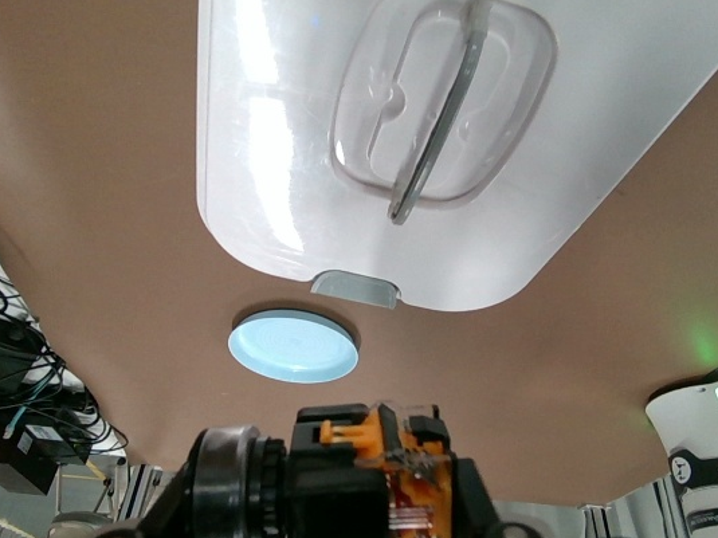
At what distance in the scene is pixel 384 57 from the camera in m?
0.251

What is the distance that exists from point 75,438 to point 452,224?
3.421 ft

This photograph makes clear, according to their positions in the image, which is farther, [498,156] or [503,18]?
[498,156]

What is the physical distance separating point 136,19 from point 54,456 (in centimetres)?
106.1

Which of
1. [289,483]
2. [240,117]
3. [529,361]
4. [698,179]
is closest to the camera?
[289,483]

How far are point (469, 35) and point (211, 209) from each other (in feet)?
0.618

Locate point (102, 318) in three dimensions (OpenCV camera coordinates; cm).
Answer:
(-36.6, 7.1, 73.9)

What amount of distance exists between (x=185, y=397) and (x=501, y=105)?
2.717 ft

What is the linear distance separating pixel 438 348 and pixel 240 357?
28.7 centimetres

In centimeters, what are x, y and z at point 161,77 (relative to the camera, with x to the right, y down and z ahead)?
(-16.3, -15.8, 43.3)

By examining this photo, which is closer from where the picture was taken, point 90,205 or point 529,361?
point 90,205

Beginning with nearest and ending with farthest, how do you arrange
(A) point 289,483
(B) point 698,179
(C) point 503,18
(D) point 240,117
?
(A) point 289,483 < (C) point 503,18 < (D) point 240,117 < (B) point 698,179

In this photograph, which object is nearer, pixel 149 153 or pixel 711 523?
pixel 149 153

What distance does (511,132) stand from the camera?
0.908 ft

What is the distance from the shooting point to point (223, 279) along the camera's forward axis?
0.643 m

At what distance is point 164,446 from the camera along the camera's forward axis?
1.143 metres

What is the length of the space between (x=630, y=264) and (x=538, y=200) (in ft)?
1.058

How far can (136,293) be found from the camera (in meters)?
0.681

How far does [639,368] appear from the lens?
2.427 feet

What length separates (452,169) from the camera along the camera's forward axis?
0.300 meters

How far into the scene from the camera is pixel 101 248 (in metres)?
0.615

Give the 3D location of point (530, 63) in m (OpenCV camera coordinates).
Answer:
(0.081, -0.097, 0.247)

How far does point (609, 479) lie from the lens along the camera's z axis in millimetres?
1106
